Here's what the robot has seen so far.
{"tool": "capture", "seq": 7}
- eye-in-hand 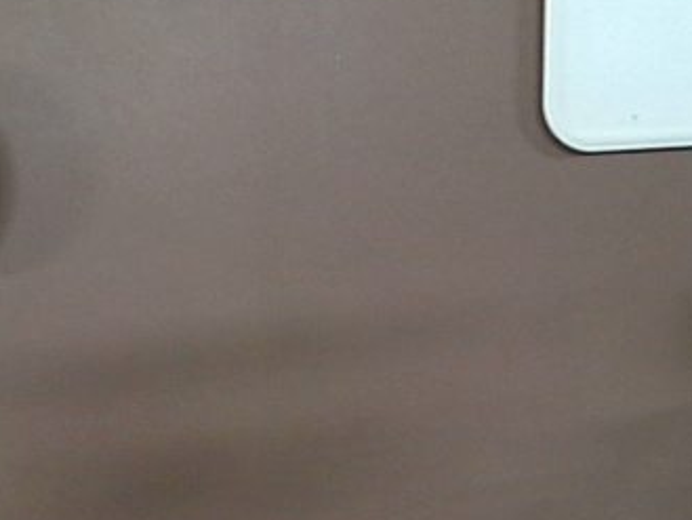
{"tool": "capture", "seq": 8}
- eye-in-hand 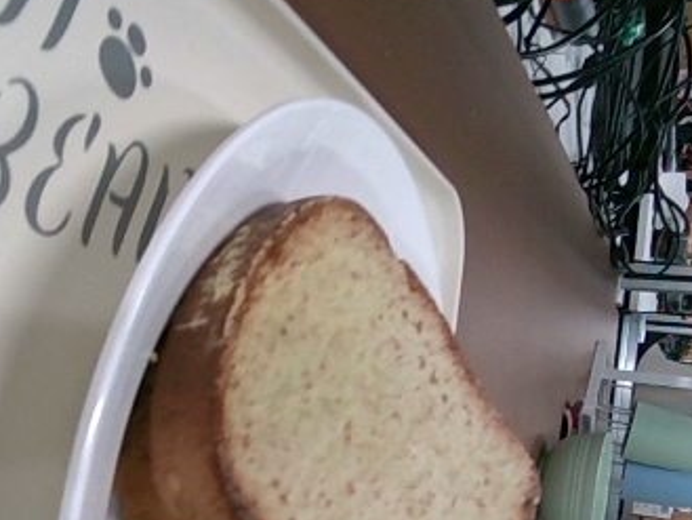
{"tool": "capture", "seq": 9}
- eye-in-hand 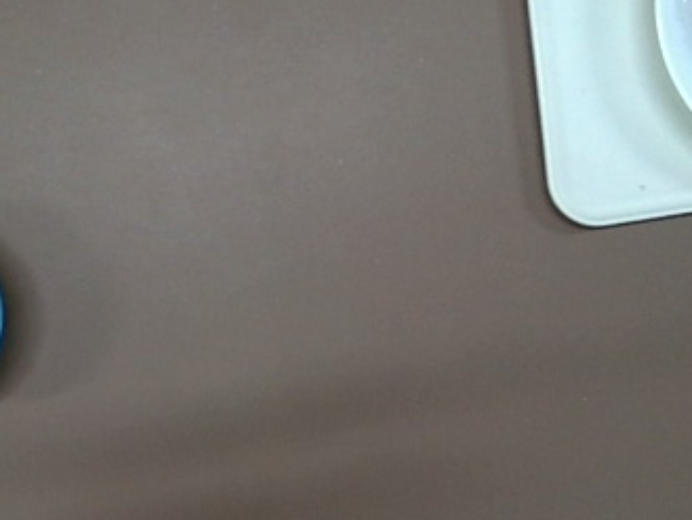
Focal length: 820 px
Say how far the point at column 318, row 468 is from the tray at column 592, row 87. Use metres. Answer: 0.31
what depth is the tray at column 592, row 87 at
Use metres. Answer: 0.58
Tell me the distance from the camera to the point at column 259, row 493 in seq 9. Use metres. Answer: 0.55
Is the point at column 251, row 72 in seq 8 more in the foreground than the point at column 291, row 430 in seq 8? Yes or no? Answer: No
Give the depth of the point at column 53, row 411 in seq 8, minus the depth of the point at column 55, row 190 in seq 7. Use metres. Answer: -0.35
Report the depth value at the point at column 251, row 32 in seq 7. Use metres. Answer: 0.54
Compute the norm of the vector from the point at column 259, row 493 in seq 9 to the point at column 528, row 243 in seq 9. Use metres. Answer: 0.25
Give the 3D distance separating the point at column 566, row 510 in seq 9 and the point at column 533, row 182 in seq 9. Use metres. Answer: 0.23
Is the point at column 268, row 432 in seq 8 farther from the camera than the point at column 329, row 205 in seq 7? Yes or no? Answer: No
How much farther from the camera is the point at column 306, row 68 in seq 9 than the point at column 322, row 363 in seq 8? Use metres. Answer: 0.37
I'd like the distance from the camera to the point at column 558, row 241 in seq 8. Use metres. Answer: 0.80
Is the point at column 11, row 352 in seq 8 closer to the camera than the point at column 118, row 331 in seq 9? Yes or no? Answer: Yes
